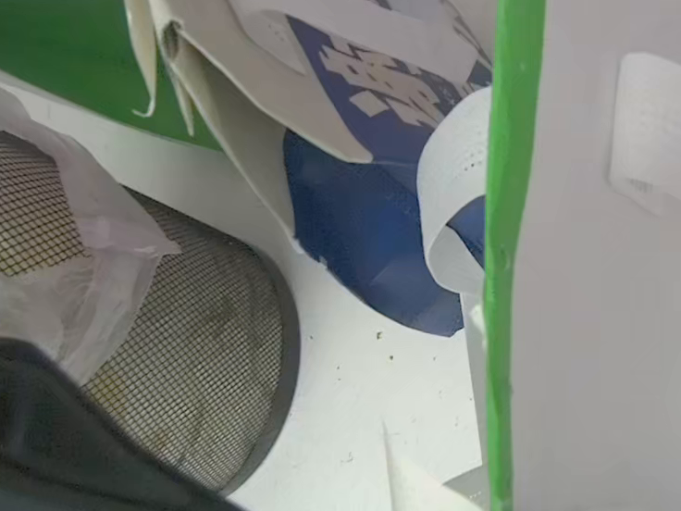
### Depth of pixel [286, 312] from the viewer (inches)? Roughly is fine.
19

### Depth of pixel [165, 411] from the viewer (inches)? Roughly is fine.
15

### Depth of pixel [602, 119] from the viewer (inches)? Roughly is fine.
5

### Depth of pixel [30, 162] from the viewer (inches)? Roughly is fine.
12

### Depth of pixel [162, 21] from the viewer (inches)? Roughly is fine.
7

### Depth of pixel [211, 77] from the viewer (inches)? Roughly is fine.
7

